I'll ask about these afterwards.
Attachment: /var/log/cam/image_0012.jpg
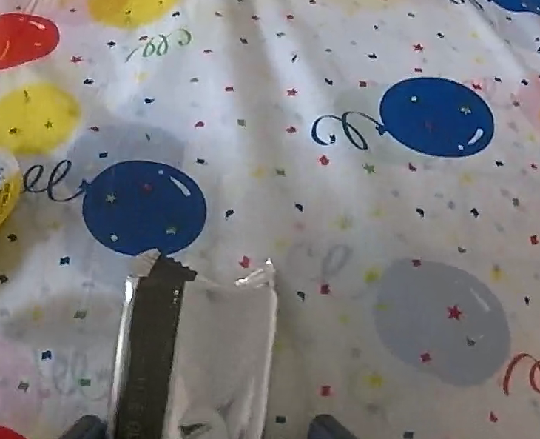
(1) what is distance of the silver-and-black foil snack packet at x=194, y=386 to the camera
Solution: 135 millimeters.
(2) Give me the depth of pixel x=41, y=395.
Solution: 161 millimeters.
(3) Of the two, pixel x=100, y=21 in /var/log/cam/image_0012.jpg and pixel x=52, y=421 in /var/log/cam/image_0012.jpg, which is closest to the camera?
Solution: Pixel x=52, y=421 in /var/log/cam/image_0012.jpg.
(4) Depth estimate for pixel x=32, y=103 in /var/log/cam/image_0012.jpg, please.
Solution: 219 millimeters.
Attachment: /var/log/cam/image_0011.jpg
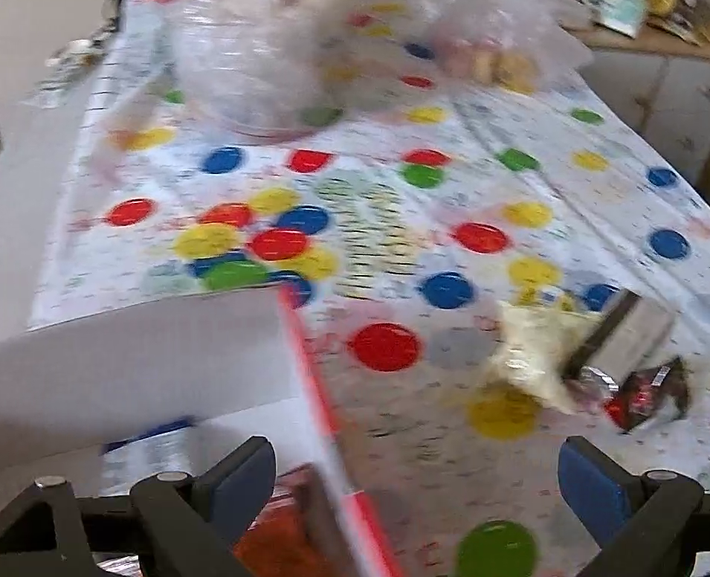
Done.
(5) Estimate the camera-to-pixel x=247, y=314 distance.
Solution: 296 millimeters.
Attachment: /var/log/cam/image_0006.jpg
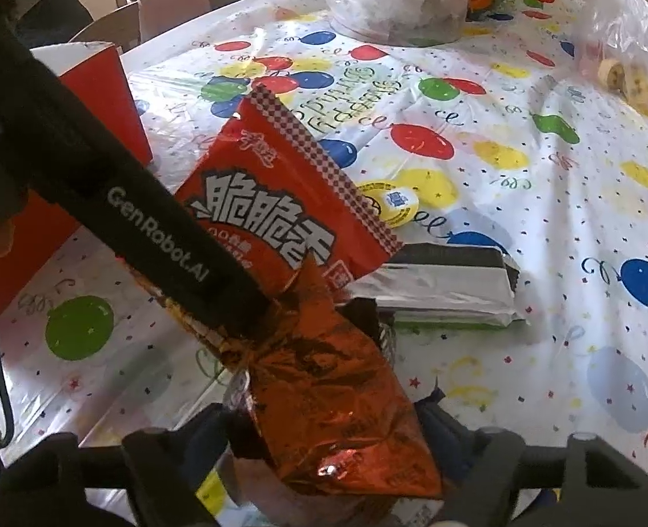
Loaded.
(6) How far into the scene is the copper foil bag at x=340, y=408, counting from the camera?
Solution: 114 millimeters.
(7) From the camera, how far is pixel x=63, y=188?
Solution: 80 millimeters.
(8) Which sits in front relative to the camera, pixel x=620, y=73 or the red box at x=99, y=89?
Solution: The red box at x=99, y=89.
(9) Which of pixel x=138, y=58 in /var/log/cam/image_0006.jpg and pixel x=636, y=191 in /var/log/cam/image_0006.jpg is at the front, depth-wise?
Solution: Pixel x=636, y=191 in /var/log/cam/image_0006.jpg.
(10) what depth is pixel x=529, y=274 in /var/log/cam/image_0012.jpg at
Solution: 193 millimeters.
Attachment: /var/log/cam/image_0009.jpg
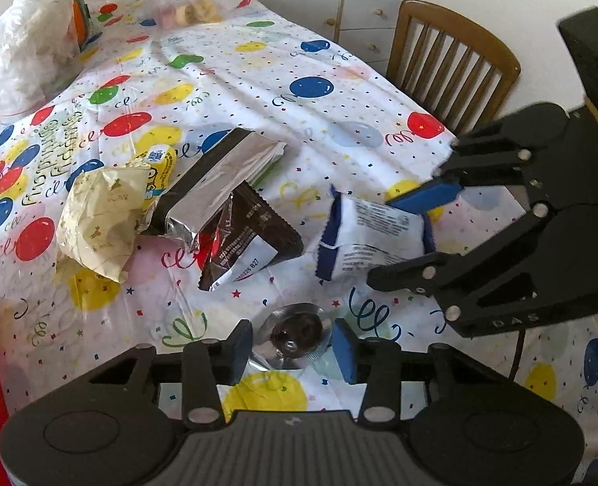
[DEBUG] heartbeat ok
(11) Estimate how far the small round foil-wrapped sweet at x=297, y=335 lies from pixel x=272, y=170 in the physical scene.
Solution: 131 millimeters.
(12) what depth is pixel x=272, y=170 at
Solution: 230 millimeters.
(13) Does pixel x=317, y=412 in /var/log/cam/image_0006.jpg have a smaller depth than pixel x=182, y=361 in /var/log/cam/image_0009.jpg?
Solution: No.
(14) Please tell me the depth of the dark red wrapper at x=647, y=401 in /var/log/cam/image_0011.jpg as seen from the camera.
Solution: 333 millimeters.
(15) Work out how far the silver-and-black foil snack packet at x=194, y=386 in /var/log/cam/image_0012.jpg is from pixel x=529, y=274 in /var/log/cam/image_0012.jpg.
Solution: 133 millimeters.
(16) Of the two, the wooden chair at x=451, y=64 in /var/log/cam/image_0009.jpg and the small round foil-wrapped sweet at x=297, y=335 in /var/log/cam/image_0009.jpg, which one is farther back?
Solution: The wooden chair.
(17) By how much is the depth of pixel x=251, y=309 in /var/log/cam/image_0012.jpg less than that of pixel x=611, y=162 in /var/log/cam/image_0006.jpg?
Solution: 166 millimeters.
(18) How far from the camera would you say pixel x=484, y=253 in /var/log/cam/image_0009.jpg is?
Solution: 114 millimeters.
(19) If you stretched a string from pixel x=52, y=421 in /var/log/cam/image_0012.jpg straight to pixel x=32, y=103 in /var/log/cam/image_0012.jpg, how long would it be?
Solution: 135 millimeters.
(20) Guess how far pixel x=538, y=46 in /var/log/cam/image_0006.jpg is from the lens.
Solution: 494 millimeters.
